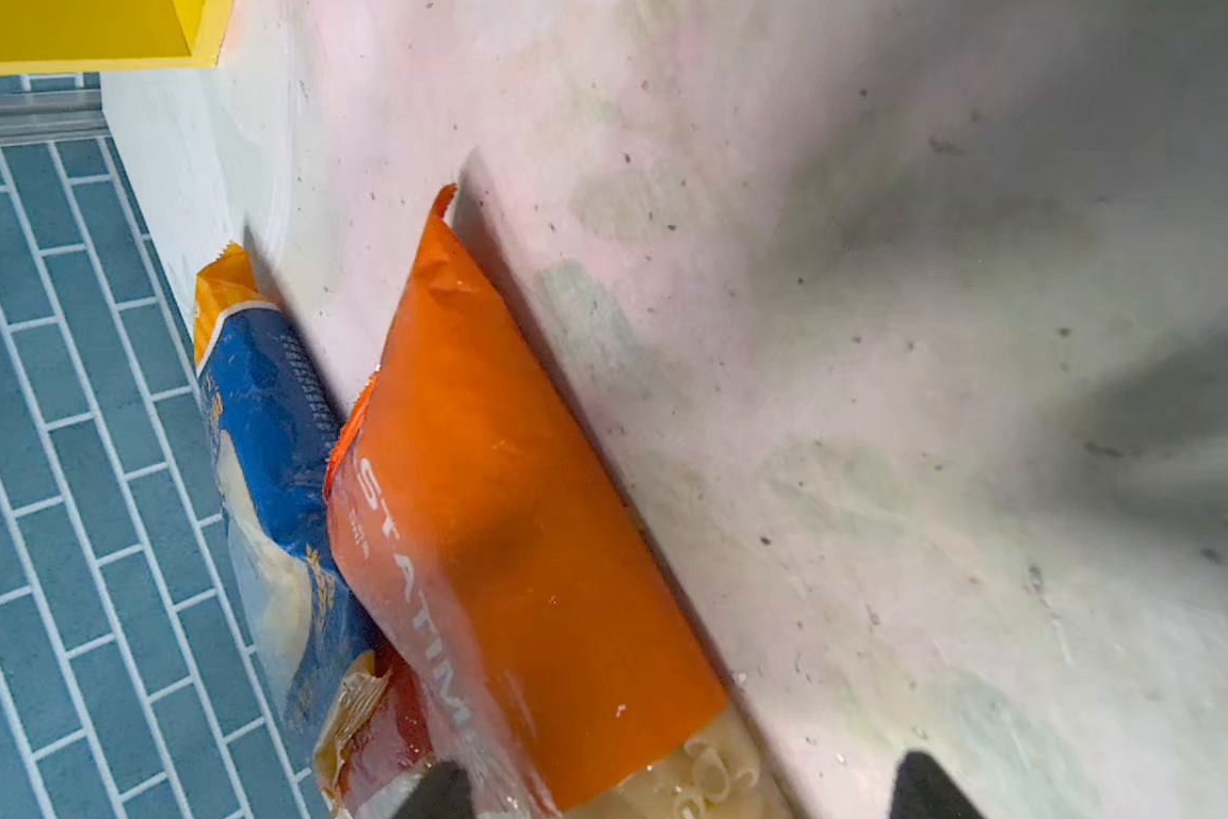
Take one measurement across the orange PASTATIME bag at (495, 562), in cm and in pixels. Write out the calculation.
Real size ≈ 12.9 cm
Edge pixels: (382, 352), (615, 785)
Apparent size = √((615 - 382)² + (785 - 352)²) = 492 px
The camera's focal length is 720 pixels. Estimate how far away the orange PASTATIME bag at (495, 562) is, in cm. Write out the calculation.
Distance = focal length · real size / apparent size = 720 · 12.9 / 492 = 18.9 cm
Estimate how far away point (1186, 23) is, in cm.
8.6
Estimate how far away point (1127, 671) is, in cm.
11.2
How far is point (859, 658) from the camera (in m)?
0.154
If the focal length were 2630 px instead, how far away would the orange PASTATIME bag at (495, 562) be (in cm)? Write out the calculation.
Distance = focal length · real size / apparent size = 2630 · 12.9 / 492 = 69.0 cm
